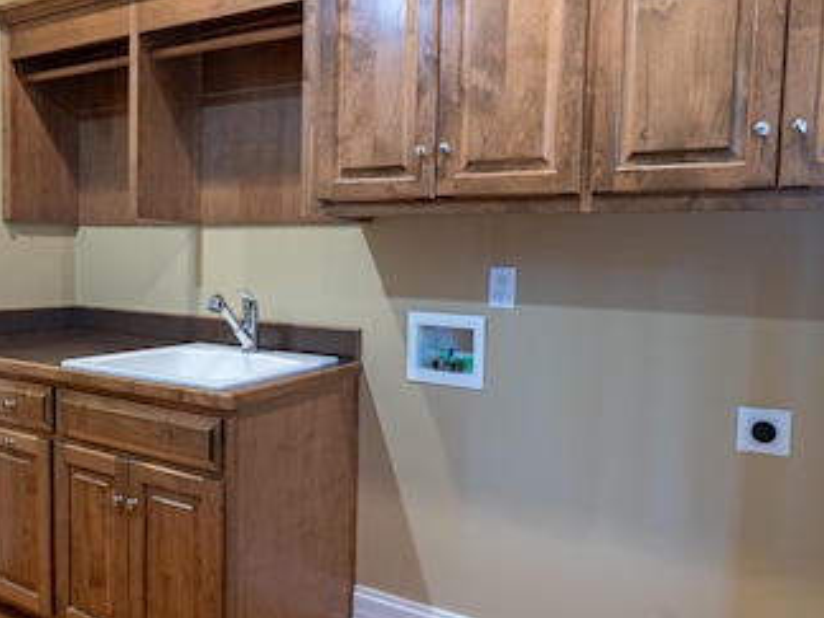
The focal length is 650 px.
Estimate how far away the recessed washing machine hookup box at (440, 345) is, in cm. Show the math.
Edges: (406, 350), (484, 350)
True size ≈ 24.1 cm
Apparent size = 484 - 406 = 78 px
Distance = focal length × true size / apparent size = 650 × 24.1 / 78 = 200.8 cm
